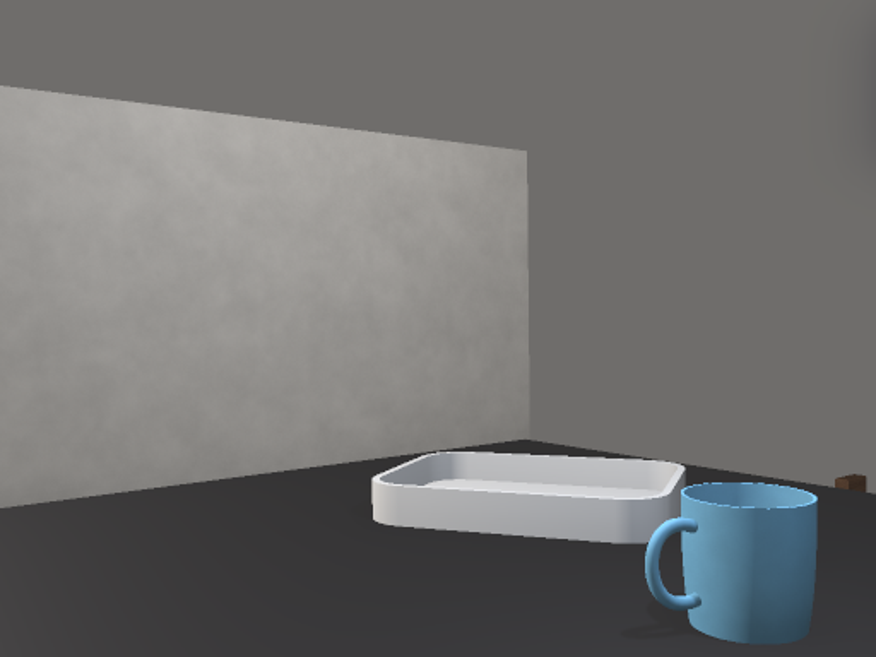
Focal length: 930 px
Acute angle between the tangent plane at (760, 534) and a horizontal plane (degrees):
89
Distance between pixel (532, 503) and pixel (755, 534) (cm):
34.8
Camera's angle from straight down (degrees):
89
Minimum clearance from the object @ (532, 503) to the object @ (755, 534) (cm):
19.6
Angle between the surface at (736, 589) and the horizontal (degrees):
86
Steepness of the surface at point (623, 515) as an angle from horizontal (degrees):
90
